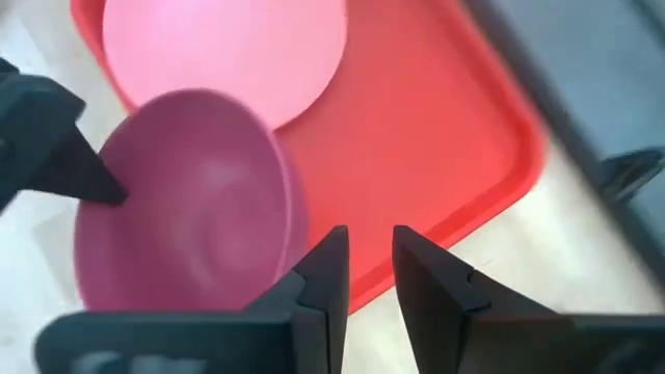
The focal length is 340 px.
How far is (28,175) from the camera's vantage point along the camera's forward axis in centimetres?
10.7

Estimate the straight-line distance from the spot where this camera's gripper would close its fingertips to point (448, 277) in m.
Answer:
0.04

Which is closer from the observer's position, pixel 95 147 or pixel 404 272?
pixel 404 272

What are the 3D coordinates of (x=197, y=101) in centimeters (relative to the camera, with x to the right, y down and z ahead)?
(-7.7, -4.8, 19.2)

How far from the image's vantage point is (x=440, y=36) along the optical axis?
14.55 inches

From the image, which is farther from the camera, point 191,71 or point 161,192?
point 191,71

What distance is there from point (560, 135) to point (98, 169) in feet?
1.37

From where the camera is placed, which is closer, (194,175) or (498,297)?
(498,297)

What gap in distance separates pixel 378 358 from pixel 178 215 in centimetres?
24.2

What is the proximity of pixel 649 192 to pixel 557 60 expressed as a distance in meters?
0.17

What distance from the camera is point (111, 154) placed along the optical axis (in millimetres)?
199

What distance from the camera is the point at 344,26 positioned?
34.0 centimetres

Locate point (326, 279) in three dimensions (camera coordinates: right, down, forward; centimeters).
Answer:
(-0.1, 1.9, 6.8)

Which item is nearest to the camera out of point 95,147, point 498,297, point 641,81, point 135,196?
point 498,297

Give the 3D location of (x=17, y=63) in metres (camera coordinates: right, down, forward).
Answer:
(-0.326, -0.126, 0.344)

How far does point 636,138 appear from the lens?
14.30 inches

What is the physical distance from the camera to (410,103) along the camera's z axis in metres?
0.36

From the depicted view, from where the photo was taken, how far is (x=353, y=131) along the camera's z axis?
0.35 m

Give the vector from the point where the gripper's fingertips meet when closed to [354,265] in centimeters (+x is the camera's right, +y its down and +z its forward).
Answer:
(1.3, 6.2, 22.9)

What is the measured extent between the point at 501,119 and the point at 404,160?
117mm

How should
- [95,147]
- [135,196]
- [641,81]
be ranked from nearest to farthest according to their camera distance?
[135,196] → [95,147] → [641,81]

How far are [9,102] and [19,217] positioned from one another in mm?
320

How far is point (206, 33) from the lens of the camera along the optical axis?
353 millimetres

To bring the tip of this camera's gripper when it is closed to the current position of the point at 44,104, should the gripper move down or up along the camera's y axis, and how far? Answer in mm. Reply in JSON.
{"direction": "up", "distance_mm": 44}

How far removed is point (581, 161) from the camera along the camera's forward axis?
361 millimetres

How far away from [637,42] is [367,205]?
365 millimetres

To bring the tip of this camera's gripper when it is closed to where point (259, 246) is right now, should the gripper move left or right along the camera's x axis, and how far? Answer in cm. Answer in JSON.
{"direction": "left", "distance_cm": 5.4}
